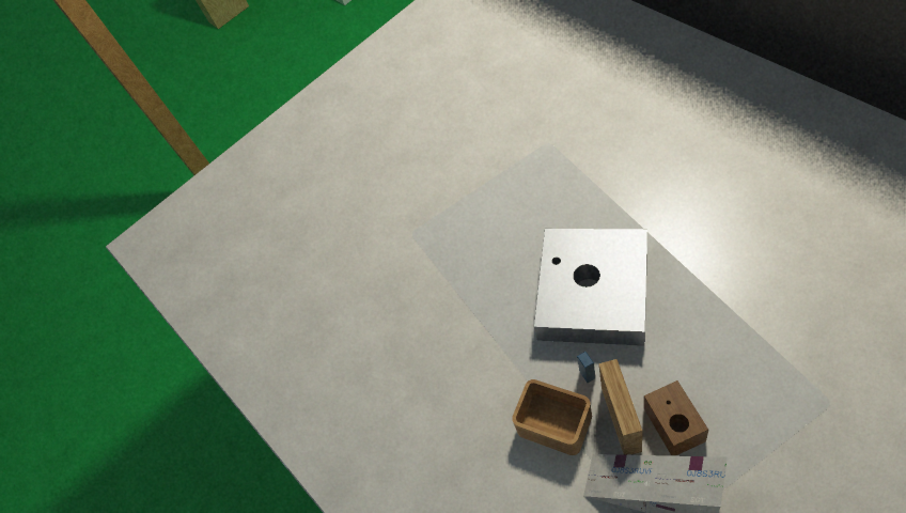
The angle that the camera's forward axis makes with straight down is 35 deg.
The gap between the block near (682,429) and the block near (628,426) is 0.020 meters.
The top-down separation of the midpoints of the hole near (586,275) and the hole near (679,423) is 0.239 meters.
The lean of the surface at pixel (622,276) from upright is 90 deg.
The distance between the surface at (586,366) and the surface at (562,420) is 0.081 meters.
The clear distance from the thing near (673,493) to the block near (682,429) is 0.020 meters.
